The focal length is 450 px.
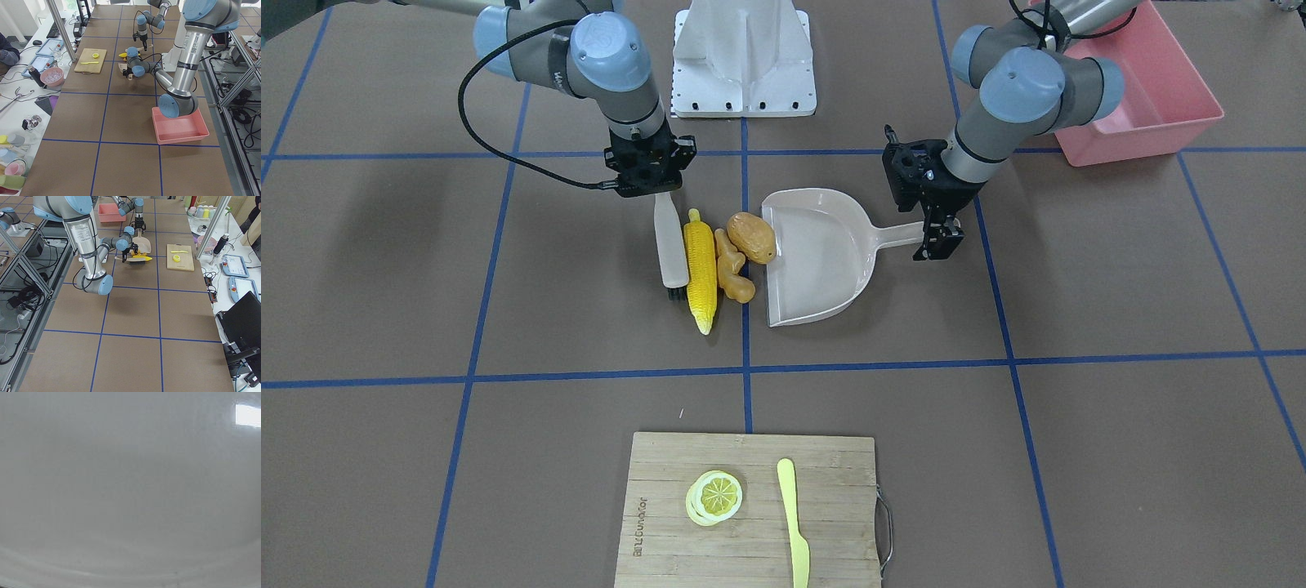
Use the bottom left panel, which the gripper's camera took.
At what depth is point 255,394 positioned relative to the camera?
8.93 inches

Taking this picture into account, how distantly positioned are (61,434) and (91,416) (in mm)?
16

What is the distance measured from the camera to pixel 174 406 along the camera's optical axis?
0.729 ft

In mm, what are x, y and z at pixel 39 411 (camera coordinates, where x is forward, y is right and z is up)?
(216, -43, 37)

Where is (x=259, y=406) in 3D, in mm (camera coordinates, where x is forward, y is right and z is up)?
(225, 61, 39)

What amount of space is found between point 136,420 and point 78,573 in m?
0.077

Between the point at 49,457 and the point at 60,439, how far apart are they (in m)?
0.010

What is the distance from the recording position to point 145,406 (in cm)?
22.1

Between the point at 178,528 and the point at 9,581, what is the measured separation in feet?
0.269

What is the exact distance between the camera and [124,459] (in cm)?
21.3

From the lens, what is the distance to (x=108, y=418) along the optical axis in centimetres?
21.8

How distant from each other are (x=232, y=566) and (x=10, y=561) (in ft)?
0.315

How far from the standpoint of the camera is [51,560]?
19.7 cm

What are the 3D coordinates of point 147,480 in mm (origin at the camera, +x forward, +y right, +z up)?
(211, 8, 4)

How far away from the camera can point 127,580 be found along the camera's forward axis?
0.639ft

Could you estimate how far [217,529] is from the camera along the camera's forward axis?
207 mm

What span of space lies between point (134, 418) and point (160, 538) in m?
0.058

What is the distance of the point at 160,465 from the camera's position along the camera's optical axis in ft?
0.701
